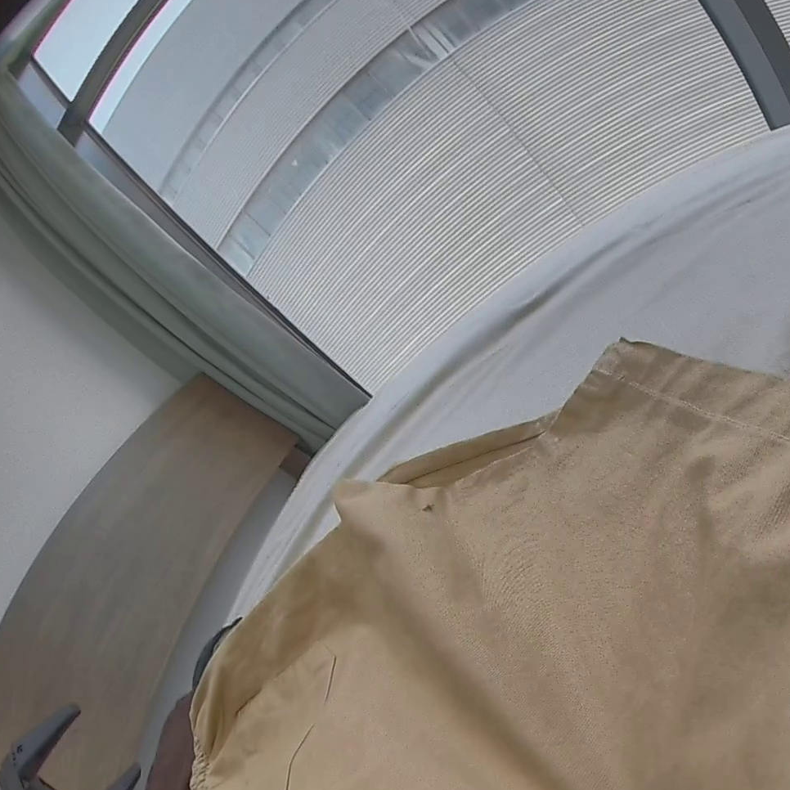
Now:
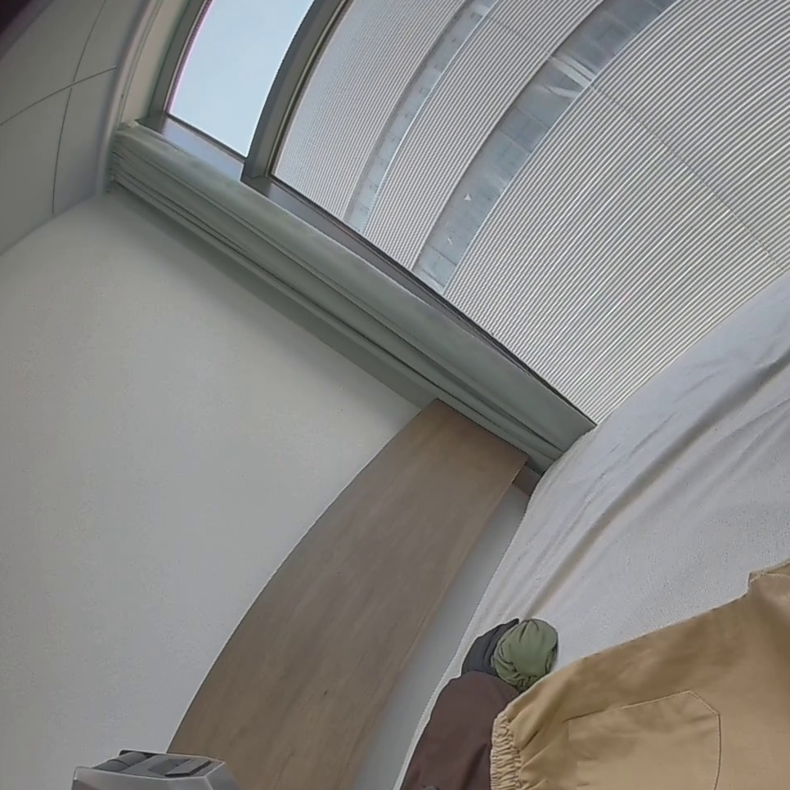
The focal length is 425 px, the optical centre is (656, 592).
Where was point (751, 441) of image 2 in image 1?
[480, 377]
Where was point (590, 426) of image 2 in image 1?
[365, 400]
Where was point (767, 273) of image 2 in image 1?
[564, 237]
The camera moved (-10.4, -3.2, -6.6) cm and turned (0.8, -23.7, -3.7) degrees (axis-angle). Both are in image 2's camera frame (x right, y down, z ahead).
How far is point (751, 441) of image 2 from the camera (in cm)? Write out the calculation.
In image 1: (480, 377)
Lens distortion: too large to triangulate
Depth ≈ 46.8 cm
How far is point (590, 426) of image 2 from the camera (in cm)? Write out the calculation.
In image 1: (365, 400)
Lens distortion: too large to triangulate
Depth ≈ 132.6 cm
